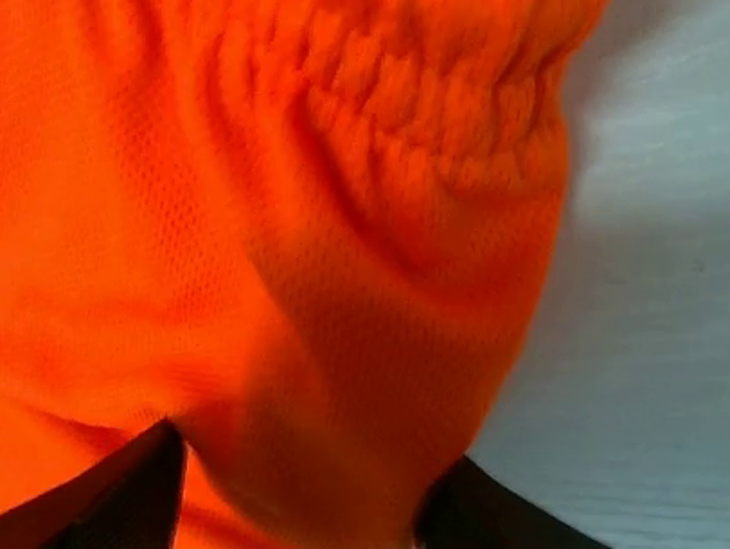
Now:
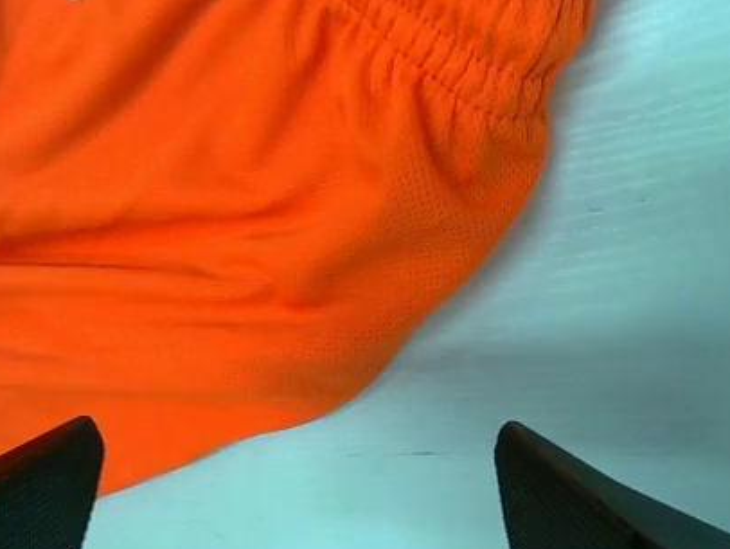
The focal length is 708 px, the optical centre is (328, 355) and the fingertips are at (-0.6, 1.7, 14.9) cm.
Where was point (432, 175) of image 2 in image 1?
[364, 256]
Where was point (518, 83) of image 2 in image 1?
[487, 96]
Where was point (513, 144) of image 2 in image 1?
[495, 193]
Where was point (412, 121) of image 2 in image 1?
[306, 167]
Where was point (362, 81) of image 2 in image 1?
[210, 95]
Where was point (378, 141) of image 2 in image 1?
[257, 200]
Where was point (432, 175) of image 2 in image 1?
[364, 256]
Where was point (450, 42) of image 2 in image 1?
[338, 23]
